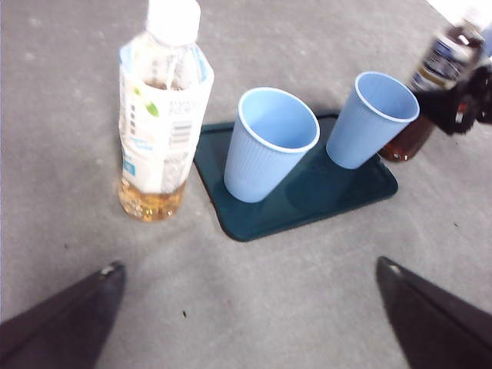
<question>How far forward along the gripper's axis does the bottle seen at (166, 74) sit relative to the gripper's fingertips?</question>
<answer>13.5 centimetres.</answer>
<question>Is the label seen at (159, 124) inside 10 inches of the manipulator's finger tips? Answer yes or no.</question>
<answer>Yes.</answer>
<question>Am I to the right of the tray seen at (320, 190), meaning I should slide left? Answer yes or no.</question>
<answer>No.</answer>
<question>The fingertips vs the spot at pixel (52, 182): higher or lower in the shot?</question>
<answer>Lower.</answer>
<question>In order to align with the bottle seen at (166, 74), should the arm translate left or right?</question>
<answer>Left.</answer>
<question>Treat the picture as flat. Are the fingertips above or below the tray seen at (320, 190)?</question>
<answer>Below.</answer>
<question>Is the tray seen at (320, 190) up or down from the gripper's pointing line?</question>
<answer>Down.</answer>
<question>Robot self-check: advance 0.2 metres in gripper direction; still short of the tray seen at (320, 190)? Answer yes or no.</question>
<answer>Yes.</answer>
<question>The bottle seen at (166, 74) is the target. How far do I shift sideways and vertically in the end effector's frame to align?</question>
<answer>5.7 centimetres to the left; 5.8 centimetres up.</answer>
